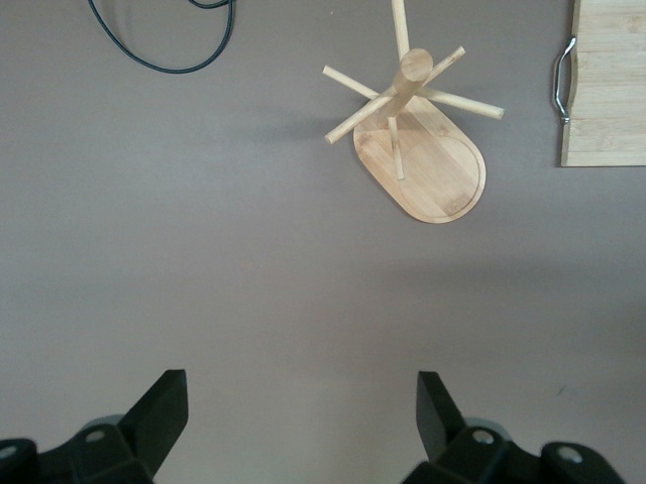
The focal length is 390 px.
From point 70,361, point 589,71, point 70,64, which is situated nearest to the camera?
point 589,71

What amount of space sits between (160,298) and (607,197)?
28.04 inches

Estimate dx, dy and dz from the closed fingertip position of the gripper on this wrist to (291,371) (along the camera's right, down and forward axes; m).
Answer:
(-0.048, 0.146, 0.484)

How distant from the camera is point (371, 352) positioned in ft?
2.089

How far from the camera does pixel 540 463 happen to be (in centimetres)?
9.9

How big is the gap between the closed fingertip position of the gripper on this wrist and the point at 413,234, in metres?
0.469

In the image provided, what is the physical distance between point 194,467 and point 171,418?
665 millimetres

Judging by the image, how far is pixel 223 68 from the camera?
0.579 m

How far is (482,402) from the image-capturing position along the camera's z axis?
64.1cm

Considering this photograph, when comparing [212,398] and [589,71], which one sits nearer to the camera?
[589,71]

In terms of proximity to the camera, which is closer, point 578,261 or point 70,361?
point 578,261

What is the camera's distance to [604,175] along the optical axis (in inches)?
22.64

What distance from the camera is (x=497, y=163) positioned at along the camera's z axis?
0.580 meters

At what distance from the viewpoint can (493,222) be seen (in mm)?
594

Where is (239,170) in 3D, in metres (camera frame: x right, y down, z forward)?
(-0.133, -0.116, 0.602)

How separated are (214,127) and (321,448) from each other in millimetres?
557

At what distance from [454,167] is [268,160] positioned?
27.8cm

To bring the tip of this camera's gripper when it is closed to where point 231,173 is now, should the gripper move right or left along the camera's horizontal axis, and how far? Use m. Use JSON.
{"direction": "left", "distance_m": 0.135}

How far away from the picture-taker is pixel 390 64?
0.566 m

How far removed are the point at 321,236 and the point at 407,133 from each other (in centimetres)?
20.0

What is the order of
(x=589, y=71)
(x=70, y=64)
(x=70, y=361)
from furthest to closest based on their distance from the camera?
(x=70, y=361) → (x=70, y=64) → (x=589, y=71)

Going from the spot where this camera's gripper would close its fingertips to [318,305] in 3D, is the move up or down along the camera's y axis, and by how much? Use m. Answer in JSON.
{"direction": "down", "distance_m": 0.032}

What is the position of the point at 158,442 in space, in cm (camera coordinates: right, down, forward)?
(-5.5, 6.5, 12.8)

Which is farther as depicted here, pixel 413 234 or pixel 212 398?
pixel 212 398

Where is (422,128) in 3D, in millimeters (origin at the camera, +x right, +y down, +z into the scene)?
(140, -172, 570)

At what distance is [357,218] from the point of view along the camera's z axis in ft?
1.982

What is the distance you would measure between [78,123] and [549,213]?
737 mm
